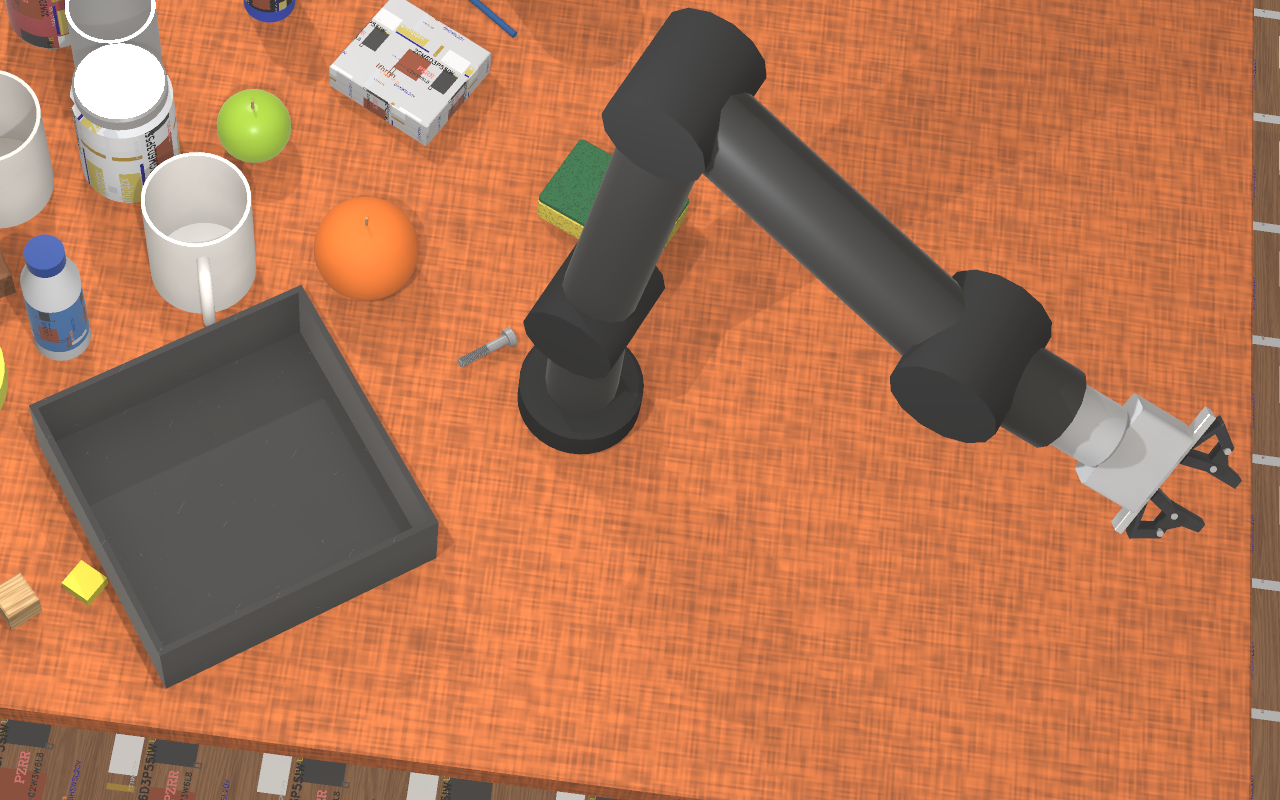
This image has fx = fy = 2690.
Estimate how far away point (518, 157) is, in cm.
223.8
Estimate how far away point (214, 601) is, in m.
2.038
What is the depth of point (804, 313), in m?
2.198
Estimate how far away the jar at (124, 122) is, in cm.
209.8
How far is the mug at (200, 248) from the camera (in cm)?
211.5
